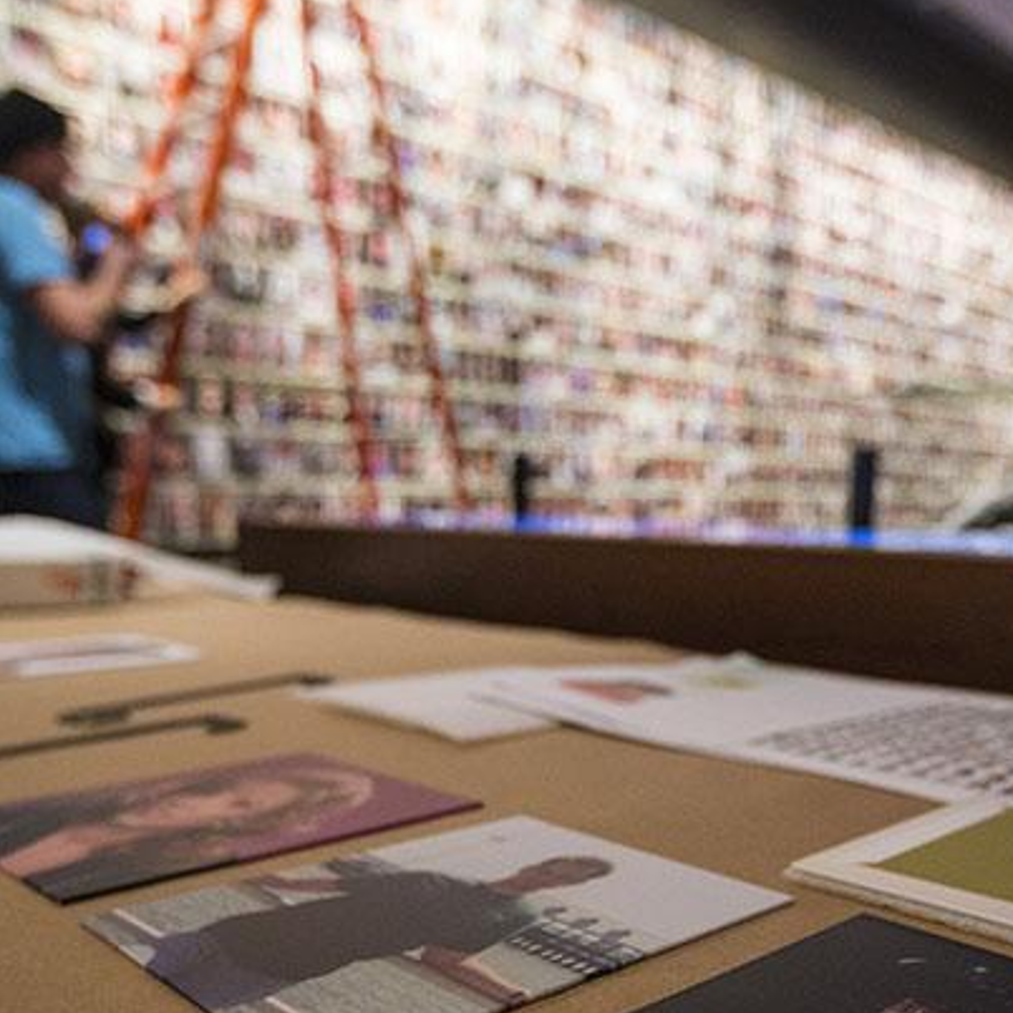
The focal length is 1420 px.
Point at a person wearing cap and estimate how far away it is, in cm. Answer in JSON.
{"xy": [23, 321], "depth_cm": 304.1}
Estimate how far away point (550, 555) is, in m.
2.24
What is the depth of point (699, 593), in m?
2.02
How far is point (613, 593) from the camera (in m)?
2.15
